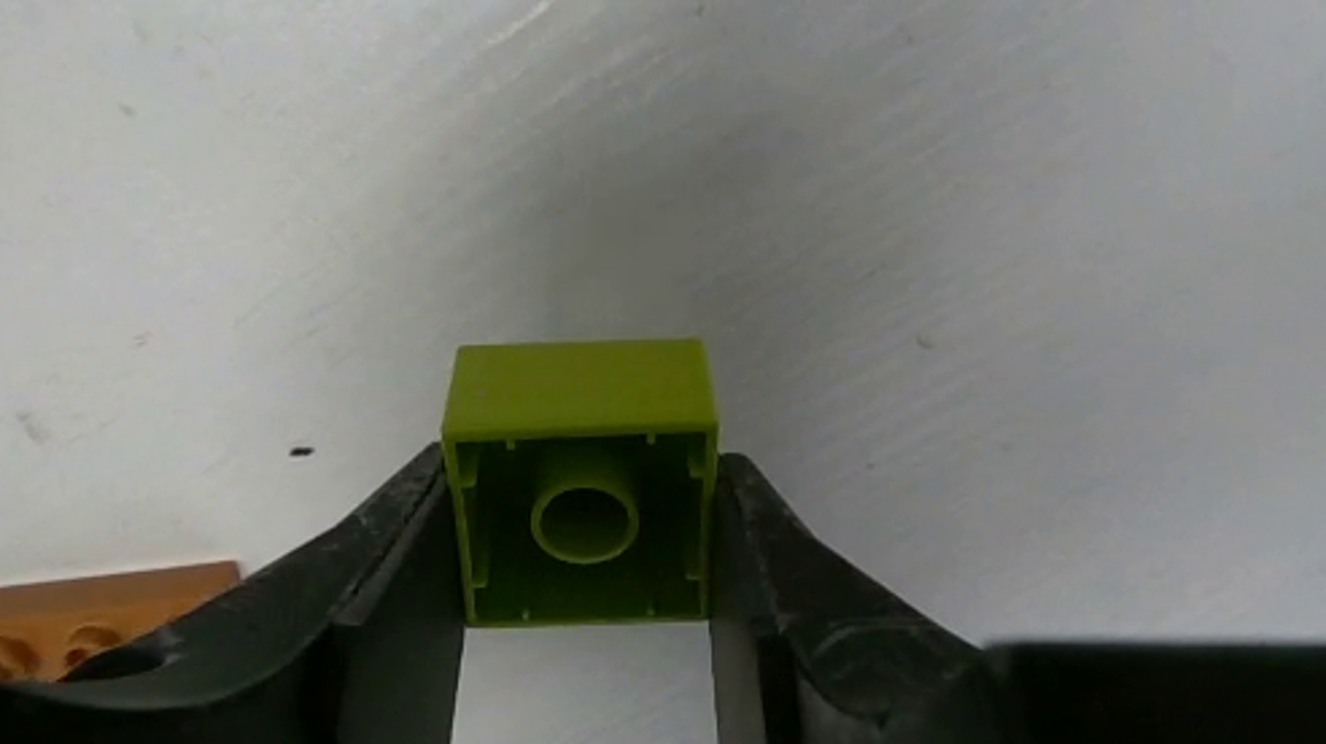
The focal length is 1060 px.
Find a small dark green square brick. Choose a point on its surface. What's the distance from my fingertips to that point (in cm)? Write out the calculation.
Where the fingertips would meet: pixel (591, 474), depth ≈ 14.9 cm
Small dark green square brick: pixel (580, 440), depth ≈ 13.6 cm
Ahead = object depth - fingertip depth = 13.6 - 14.9 = -1.3 cm
Right of the fingertips ≈ -0.1 cm
Down from the fingertips ≈ -0.6 cm
Total distance = √(ahead² + right² + down²) = √((-1.3)² + (-0.1)² + (-0.6)²) = 1.4 cm
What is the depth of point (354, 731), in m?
0.082
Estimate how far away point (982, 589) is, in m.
0.191
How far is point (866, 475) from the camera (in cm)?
18.0
